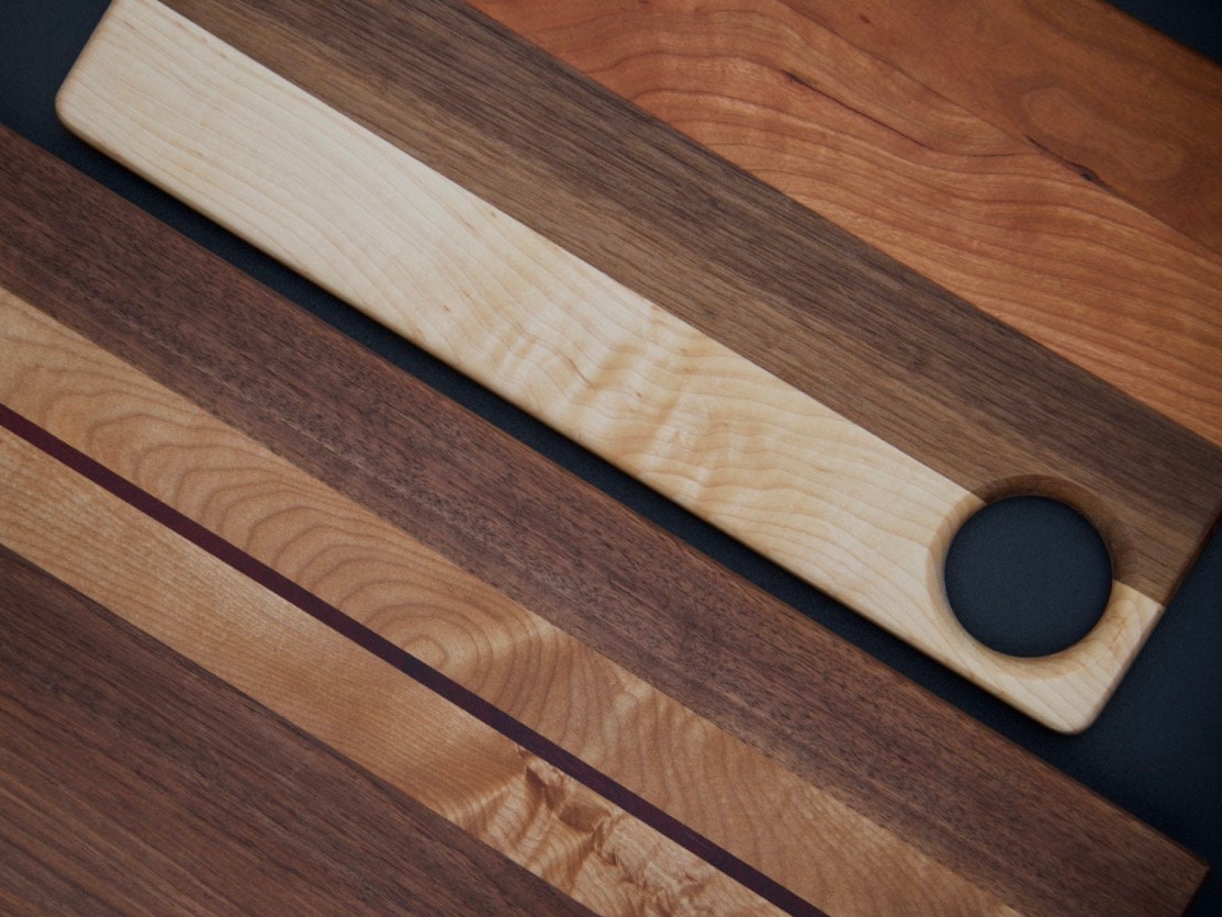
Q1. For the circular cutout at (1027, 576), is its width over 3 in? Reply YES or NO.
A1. NO

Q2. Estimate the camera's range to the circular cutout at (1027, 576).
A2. 46.1 cm

